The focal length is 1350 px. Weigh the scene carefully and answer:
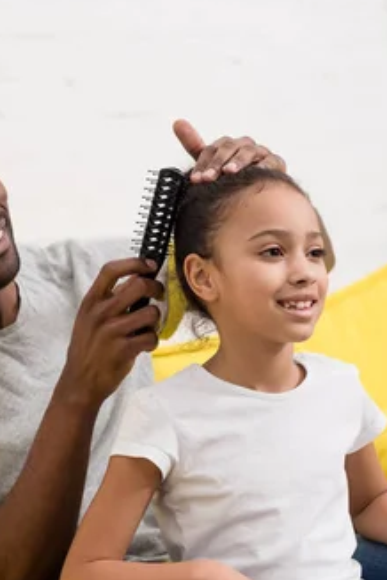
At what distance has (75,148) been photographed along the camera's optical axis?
234cm

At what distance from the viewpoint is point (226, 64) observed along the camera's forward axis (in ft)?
8.34

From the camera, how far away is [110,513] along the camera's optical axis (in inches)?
50.0

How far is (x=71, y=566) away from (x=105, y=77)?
50.7 inches

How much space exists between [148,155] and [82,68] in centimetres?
20

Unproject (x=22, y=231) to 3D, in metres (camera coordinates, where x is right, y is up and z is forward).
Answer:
(-0.29, 0.10, 2.27)

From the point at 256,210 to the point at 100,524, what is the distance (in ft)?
1.12

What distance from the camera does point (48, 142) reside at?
231 cm

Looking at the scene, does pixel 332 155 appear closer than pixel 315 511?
No

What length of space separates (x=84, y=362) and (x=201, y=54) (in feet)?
4.16

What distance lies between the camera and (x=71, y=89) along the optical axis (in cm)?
234

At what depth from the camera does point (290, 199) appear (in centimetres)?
135

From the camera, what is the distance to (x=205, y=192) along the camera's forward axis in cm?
138

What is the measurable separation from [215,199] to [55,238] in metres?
0.97

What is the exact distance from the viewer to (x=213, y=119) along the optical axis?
8.26 ft

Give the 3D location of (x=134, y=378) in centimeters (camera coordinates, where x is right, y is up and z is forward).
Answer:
(-7, -11, 165)

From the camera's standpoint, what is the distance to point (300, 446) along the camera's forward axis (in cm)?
134

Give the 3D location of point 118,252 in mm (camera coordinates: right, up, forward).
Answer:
(-97, 48, 1744)

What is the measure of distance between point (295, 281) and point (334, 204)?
4.51 feet

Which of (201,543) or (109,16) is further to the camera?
(109,16)
